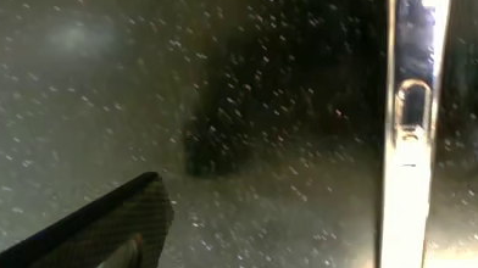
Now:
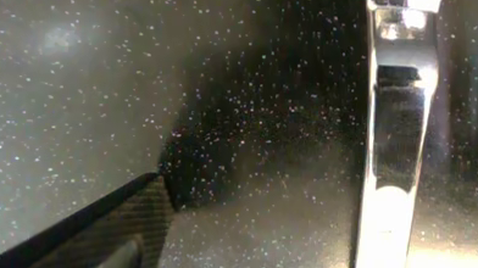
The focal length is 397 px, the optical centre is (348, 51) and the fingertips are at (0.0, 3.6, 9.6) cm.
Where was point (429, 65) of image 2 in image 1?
out of view
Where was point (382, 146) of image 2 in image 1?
[403, 36]
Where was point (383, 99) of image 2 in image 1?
out of view
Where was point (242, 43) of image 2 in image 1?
out of view
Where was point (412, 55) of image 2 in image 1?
out of view
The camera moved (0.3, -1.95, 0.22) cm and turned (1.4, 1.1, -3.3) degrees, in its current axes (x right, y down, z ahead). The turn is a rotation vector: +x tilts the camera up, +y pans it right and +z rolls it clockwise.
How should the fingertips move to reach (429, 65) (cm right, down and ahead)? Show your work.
Same point in image 1: out of view, so can't triangulate
Depth ~ 8.8 cm
Right of the camera = (x - centre x) * depth / focal length = (429 - 348) * 8.8 / 397 = 1.8 cm
Down from the camera = (y - centre y) * depth / focal length = (65 - 51) * 8.8 / 397 = 0.3 cm
From the fingertips = (right, down, depth) - fingertips = (1.8, 0.3, 8.8) - (0.0, 3.6, 9.6) = (1.8, -3.3, -0.8) cm
Between the fingers? no
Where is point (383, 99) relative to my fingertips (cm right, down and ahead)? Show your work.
Same point in image 1: out of view, so can't triangulate
Depth ~ 9.0 cm
Right of the camera = (x - centre x) * depth / focal length = (383 - 348) * 9.0 / 397 = 0.8 cm
Down from the camera = (y - centre y) * depth / focal length = (99 - 51) * 9.0 / 397 = 1.1 cm
From the fingertips = (right, down, depth) - fingertips = (0.8, 1.1, 9.0) - (0.0, 3.6, 9.6) = (0.8, -2.5, -0.6) cm
Between the fingers? no
